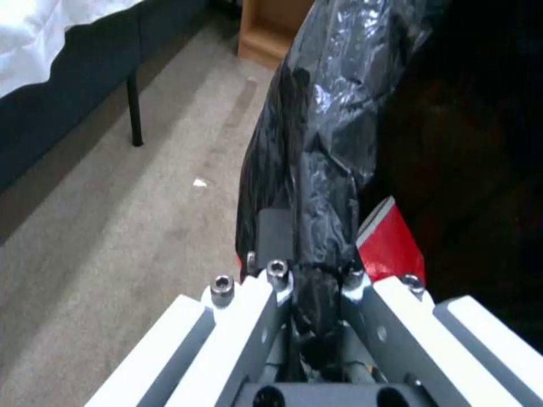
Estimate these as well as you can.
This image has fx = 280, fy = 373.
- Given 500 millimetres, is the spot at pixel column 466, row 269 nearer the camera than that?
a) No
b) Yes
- b)
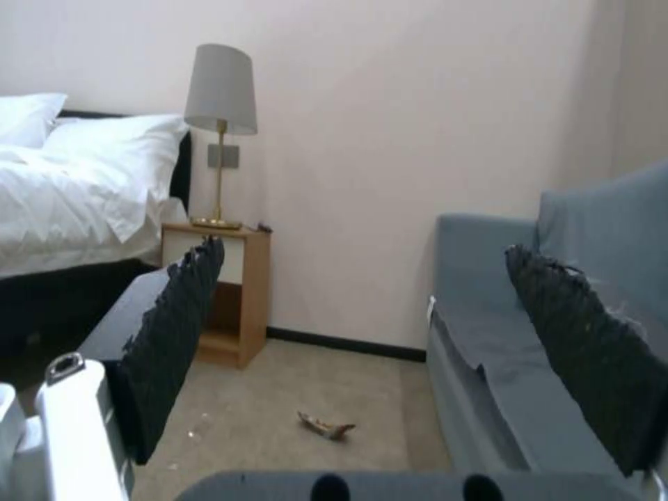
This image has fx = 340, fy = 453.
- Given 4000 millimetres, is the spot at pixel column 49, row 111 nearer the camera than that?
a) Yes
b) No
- a)
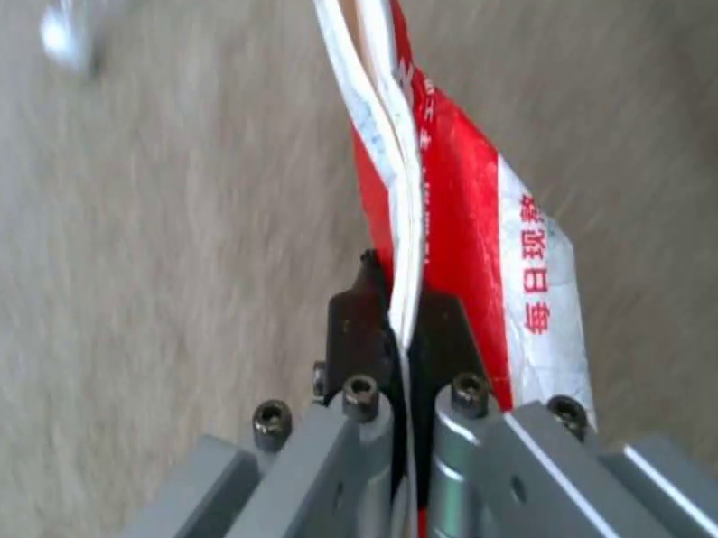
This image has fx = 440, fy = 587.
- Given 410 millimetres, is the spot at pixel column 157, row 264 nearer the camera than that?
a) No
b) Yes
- b)
